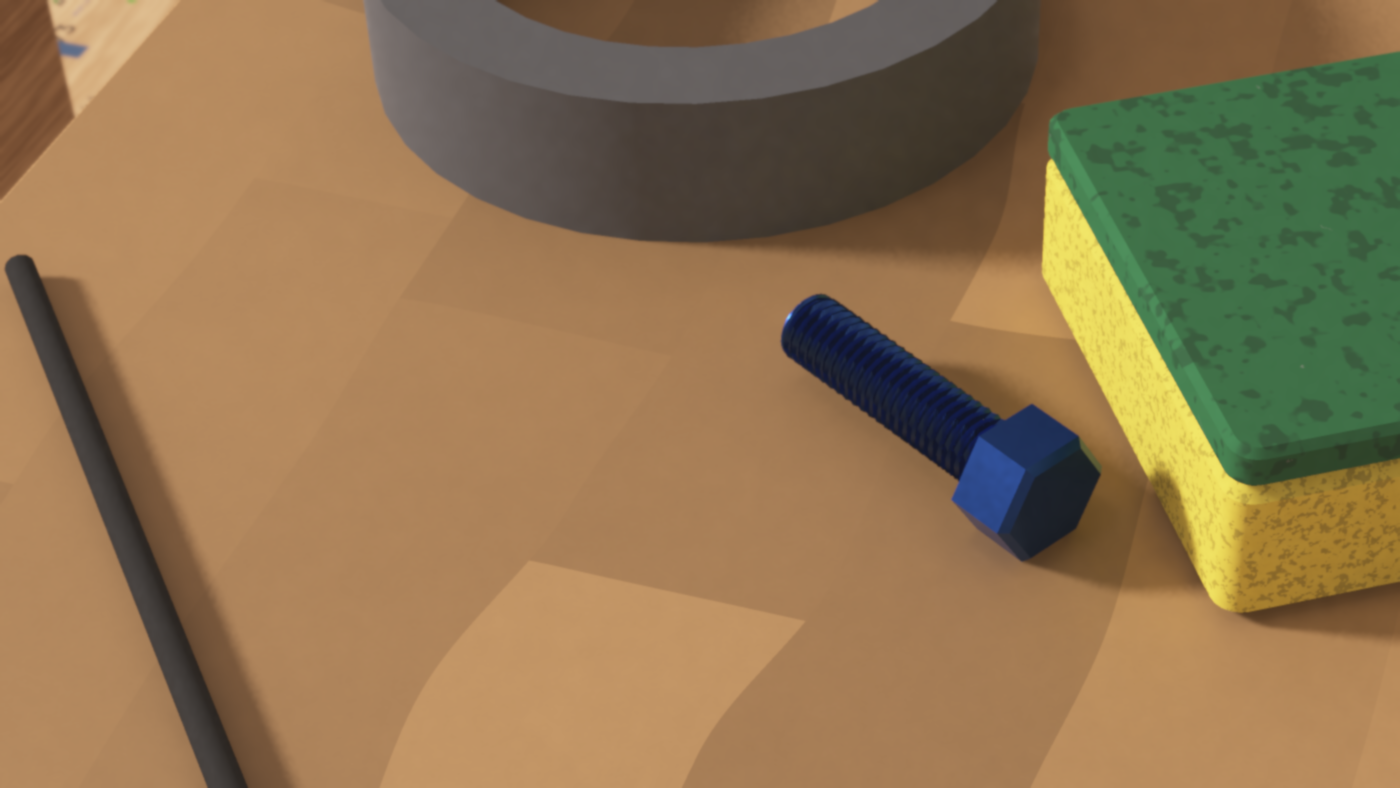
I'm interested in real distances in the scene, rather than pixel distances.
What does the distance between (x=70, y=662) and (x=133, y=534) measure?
0.063 ft

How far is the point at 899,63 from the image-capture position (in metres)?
0.391

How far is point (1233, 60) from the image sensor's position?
42.9 cm

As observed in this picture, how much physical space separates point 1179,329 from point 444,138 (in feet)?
0.398

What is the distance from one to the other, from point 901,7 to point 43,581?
0.470 ft

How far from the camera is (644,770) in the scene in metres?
0.327

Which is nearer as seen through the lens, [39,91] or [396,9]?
[396,9]

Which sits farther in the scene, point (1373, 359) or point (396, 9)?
point (396, 9)

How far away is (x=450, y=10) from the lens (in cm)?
40.5

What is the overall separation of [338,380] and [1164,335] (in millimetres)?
113

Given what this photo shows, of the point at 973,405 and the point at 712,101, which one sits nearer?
the point at 973,405

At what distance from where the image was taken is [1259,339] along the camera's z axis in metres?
0.337

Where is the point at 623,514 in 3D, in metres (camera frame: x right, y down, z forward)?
(-0.010, 0.015, 0.360)

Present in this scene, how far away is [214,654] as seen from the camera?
1.130ft

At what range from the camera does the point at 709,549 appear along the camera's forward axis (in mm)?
354

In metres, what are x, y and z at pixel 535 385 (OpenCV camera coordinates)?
(-0.022, -0.001, 0.379)

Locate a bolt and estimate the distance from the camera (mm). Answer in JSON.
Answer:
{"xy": [988, 455], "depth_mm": 344}

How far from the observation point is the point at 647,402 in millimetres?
376
